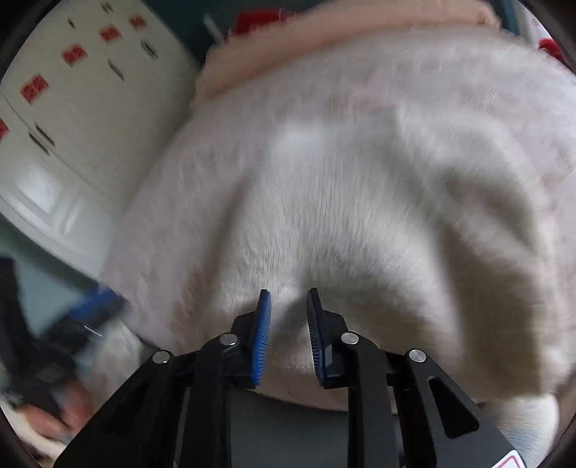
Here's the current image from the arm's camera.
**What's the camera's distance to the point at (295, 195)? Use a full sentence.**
The point at (295, 195) sits 9.3 inches from the camera.

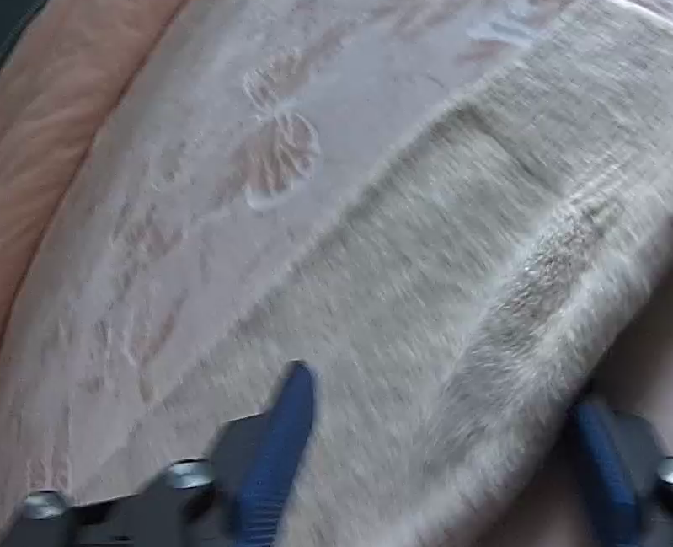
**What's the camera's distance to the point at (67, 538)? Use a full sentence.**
The point at (67, 538) sits 2.7 inches from the camera.

